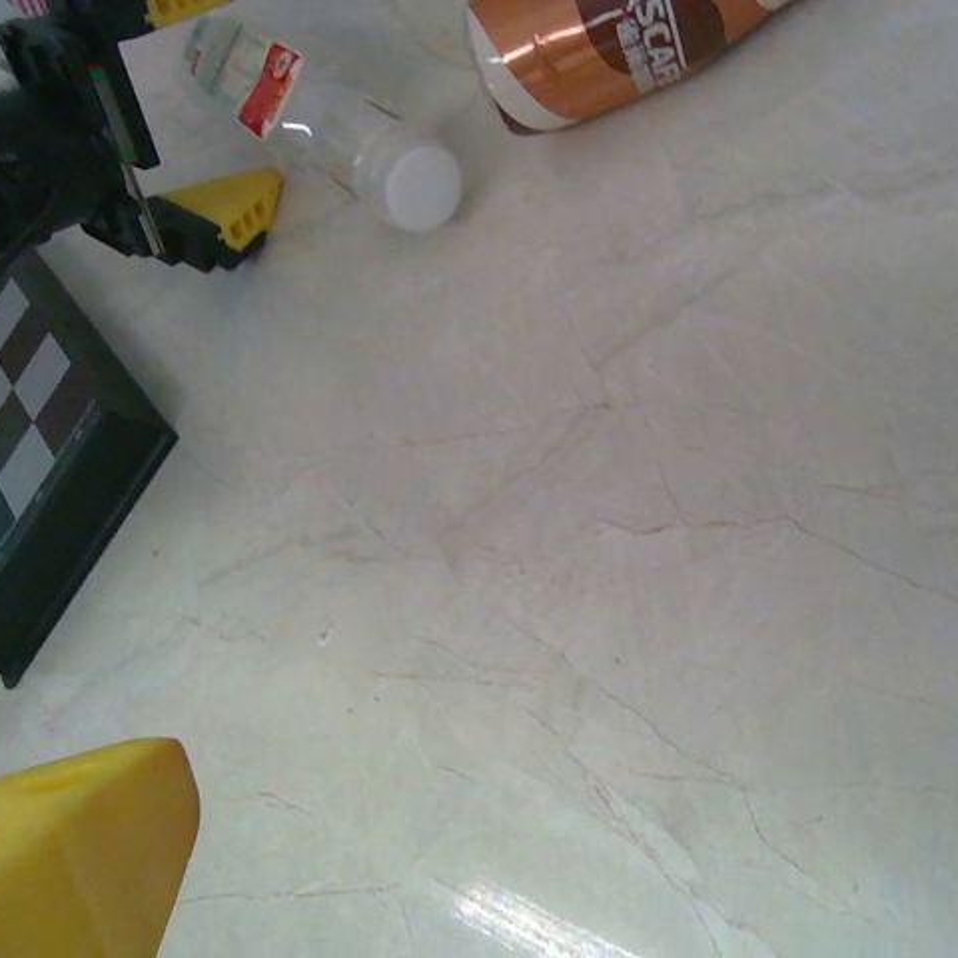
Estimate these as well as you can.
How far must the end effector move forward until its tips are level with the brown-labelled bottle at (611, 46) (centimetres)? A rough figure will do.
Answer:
Approximately 26 cm.
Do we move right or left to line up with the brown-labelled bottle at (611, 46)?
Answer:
For the brown-labelled bottle at (611, 46), it's right.
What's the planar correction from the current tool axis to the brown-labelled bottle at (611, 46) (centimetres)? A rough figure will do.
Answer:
It's 1 cm right and 9 cm up in the gripper's frame.
